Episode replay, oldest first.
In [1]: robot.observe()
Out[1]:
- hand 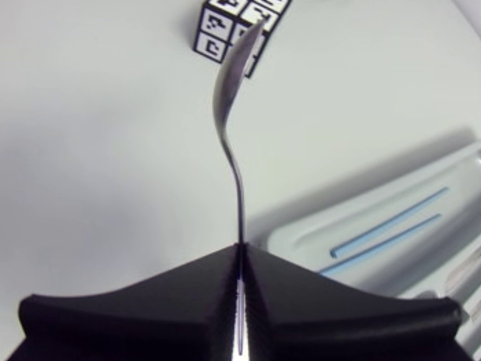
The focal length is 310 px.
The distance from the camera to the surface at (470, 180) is 12.5 inches.
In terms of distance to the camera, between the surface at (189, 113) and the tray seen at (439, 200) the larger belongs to the tray seen at (439, 200).
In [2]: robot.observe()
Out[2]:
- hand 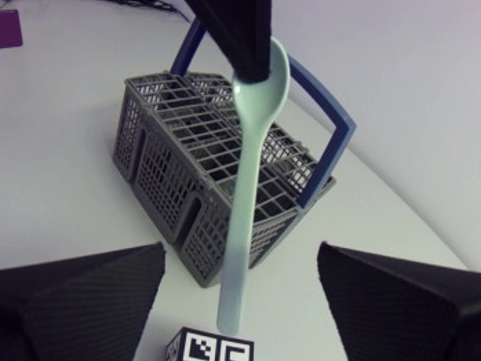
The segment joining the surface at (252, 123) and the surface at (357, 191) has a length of 20.0 inches.
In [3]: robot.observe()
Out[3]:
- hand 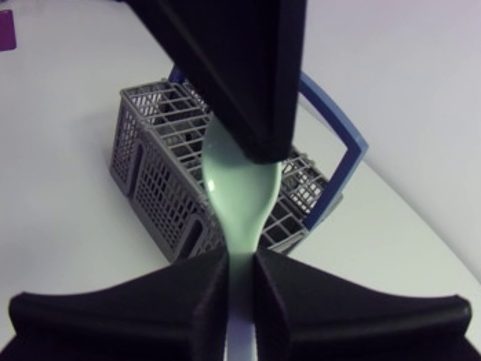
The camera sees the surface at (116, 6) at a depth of 30.5 inches.
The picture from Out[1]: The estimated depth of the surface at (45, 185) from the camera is 8.0 inches.
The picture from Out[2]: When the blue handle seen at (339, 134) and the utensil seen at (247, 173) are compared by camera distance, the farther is the blue handle.
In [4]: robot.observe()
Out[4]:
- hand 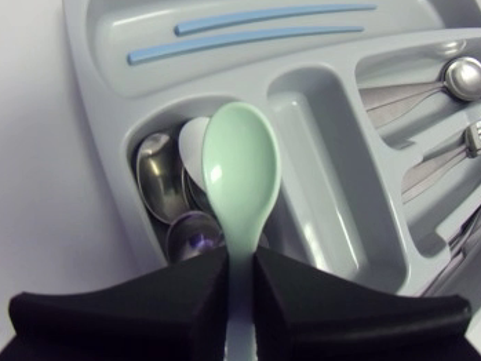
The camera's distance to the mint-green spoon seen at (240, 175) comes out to 3.8 inches.
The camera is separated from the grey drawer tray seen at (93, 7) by 5.1 inches.
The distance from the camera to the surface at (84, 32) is 4.8 inches.
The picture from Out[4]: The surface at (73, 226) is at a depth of 5.6 inches.
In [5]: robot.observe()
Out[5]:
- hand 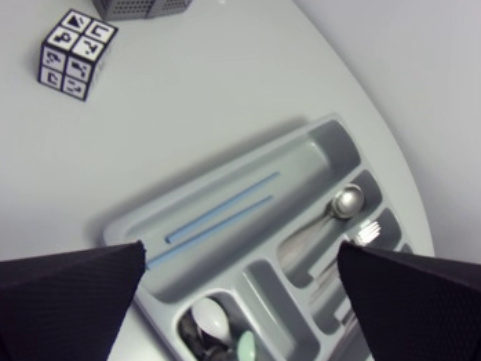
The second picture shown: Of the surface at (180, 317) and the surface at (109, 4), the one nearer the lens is the surface at (180, 317).
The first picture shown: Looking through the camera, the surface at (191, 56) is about 10.5 inches away.
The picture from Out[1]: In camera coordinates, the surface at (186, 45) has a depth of 10.6 inches.
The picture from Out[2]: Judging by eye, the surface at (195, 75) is 15.1 inches from the camera.
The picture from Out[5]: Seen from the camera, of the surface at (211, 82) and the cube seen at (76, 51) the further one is the surface at (211, 82).
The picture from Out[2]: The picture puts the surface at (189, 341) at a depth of 8.4 inches.
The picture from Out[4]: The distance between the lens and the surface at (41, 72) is 5.6 inches.
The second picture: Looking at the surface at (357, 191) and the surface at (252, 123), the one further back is the surface at (357, 191).
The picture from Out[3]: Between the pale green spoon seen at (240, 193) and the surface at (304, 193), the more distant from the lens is the surface at (304, 193).
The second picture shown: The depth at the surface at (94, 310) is 2.5 inches.
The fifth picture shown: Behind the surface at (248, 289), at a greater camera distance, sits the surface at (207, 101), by 3.4 inches.
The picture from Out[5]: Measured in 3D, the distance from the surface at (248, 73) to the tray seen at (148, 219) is 11.5 inches.
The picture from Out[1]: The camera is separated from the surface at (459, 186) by 12.2 inches.
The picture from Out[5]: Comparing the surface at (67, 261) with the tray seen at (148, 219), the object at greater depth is the tray seen at (148, 219).
